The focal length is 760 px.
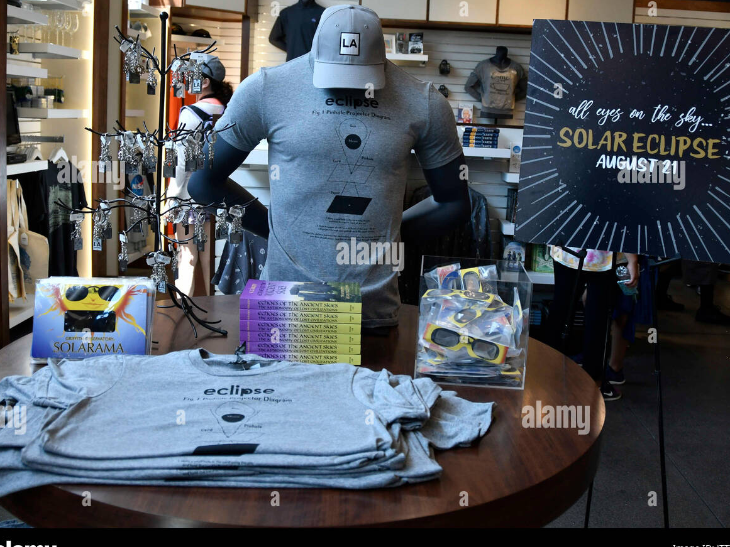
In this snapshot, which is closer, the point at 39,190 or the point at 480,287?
the point at 480,287

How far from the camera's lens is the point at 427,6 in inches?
268

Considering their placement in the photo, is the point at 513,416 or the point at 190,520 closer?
the point at 190,520

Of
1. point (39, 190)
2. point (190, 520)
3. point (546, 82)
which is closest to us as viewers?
point (190, 520)

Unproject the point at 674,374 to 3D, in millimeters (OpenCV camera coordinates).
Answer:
(1890, 618, 4631)

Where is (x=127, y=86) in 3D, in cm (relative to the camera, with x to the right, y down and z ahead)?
(-204, -160, 656)

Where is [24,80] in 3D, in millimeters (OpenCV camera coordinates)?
(-2067, -1171, 4653)

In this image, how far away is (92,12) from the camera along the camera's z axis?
17.4 feet

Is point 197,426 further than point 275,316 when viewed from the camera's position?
No

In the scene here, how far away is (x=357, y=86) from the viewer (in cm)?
175

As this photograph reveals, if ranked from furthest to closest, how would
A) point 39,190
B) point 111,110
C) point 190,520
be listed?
point 111,110 > point 39,190 > point 190,520

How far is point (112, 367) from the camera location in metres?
1.30

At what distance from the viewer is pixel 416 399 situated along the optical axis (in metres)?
1.20

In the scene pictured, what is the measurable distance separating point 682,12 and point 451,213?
21.3ft

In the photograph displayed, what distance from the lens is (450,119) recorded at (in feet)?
6.36

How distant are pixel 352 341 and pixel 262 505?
536 mm

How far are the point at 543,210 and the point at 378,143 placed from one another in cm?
59

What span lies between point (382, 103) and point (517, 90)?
5.50 metres

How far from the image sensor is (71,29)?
5131 mm

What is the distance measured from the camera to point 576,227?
2148mm

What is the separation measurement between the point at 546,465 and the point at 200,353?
0.61 meters

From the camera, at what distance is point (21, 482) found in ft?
3.32

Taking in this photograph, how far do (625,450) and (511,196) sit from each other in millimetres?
2309
